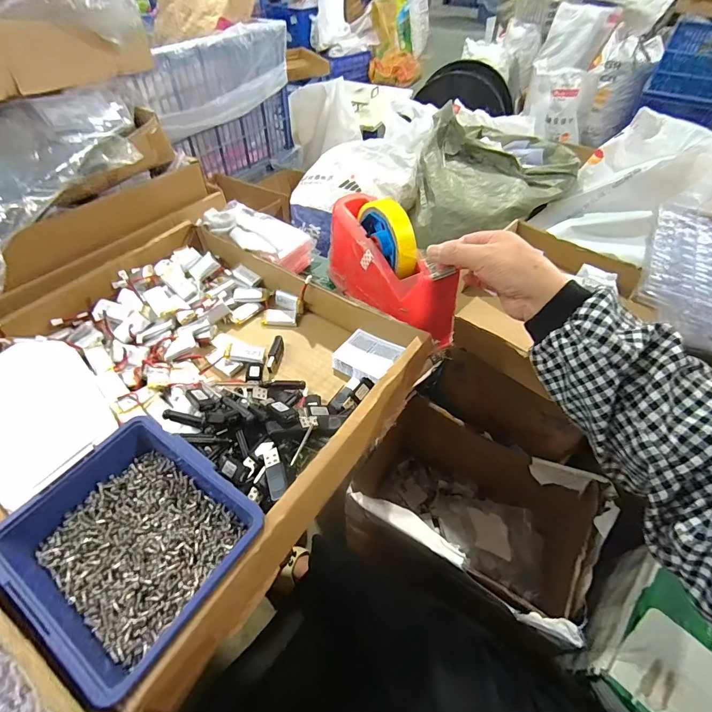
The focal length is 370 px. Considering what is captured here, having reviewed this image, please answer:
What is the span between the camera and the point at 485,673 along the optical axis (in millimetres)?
386

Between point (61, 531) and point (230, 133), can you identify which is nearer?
point (61, 531)

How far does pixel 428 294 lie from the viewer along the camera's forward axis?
365 millimetres

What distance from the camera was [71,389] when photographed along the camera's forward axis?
1.212 ft

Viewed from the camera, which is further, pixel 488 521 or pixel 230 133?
pixel 230 133

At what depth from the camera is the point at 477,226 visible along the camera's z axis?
115.8 cm

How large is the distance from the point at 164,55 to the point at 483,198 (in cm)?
100.1

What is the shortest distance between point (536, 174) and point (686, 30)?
1.581 meters

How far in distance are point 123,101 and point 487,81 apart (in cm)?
180.2

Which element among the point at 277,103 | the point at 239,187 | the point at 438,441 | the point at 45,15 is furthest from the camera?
the point at 277,103

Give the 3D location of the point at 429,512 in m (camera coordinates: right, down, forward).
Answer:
(0.185, 0.392, 0.934)

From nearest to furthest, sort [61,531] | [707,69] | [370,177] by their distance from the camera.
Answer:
[61,531] → [370,177] → [707,69]

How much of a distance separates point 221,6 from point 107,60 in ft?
4.118

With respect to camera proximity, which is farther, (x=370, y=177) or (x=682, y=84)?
(x=682, y=84)

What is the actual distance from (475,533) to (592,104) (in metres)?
2.551

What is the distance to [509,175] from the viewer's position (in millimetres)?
1164

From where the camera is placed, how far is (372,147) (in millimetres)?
1185

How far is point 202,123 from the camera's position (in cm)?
124.4

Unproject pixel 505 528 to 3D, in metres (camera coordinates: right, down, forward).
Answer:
(0.316, 0.363, 0.785)

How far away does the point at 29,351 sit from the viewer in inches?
14.82

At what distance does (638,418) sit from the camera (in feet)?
0.863

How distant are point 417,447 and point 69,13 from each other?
1017 mm

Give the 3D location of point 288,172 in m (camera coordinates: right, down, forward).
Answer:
(-0.298, -0.816, 1.650)
